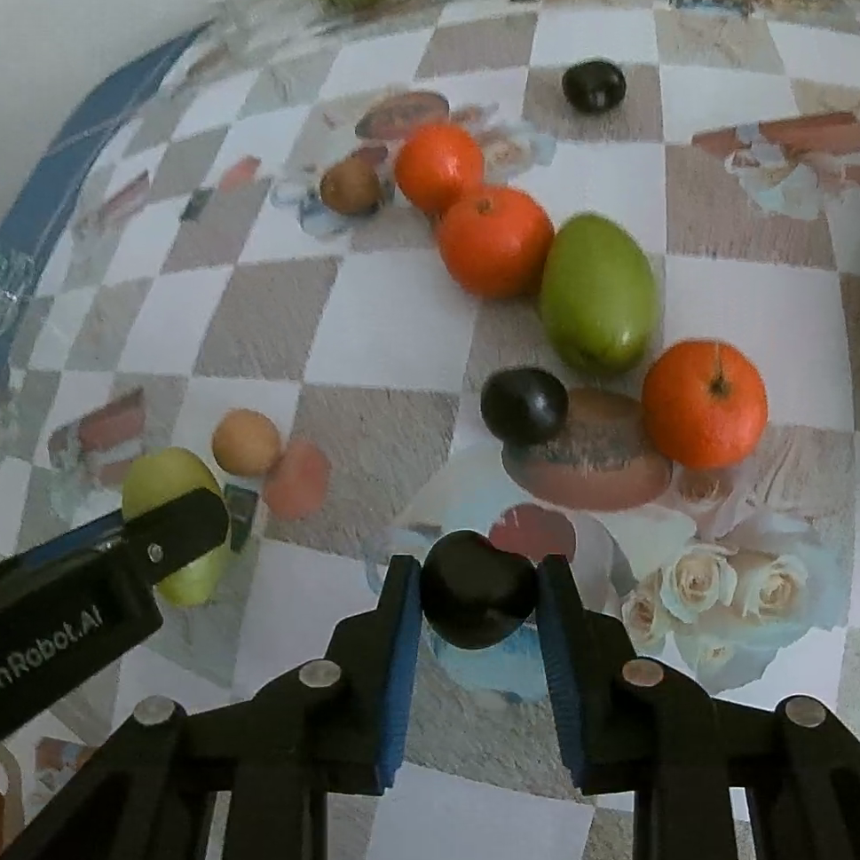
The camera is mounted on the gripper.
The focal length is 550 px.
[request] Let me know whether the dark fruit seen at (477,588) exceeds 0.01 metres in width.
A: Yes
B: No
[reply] A
